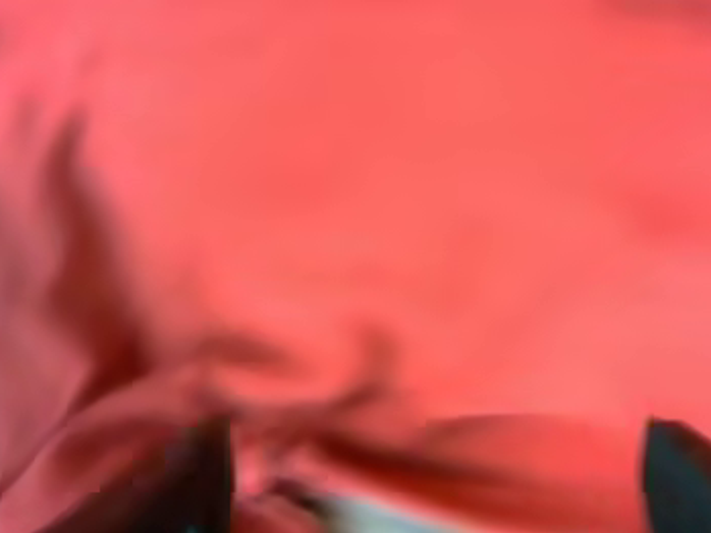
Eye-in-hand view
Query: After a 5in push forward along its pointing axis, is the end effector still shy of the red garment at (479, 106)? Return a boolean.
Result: false
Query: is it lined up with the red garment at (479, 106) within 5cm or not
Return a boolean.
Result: true
